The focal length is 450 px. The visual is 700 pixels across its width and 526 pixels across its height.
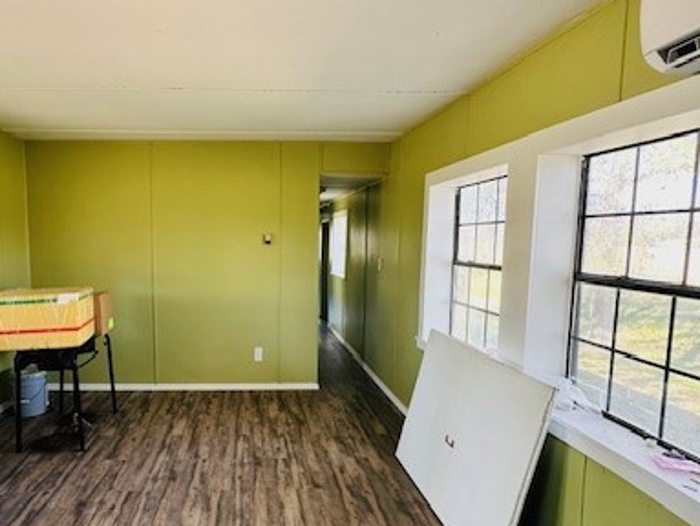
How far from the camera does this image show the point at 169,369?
416 centimetres

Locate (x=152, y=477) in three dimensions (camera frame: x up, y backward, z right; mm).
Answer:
(-1381, -2620, -1272)

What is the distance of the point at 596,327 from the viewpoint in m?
2.27

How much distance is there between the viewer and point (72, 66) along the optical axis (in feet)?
7.26

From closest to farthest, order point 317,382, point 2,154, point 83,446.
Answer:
point 83,446 < point 2,154 < point 317,382

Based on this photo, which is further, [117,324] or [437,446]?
[117,324]

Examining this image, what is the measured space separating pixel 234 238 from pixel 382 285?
1574mm

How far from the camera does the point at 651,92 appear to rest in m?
1.80

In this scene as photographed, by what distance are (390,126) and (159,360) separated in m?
3.02

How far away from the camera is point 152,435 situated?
10.5 feet

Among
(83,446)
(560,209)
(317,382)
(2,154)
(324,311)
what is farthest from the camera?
(324,311)

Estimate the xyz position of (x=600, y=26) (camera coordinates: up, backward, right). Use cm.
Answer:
(91, -205, 92)

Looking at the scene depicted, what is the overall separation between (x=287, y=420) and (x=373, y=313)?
5.70ft

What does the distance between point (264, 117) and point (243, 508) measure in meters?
2.70

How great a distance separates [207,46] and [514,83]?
5.19 ft

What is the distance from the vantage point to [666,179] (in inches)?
78.3

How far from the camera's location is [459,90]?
3037mm

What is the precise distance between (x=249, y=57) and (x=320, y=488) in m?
2.49

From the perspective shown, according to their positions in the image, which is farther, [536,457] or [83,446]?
[83,446]

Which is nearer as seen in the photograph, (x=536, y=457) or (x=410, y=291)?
(x=536, y=457)

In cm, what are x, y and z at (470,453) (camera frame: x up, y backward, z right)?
(-99, -244, 57)

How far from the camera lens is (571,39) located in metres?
2.20

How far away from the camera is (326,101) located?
311cm
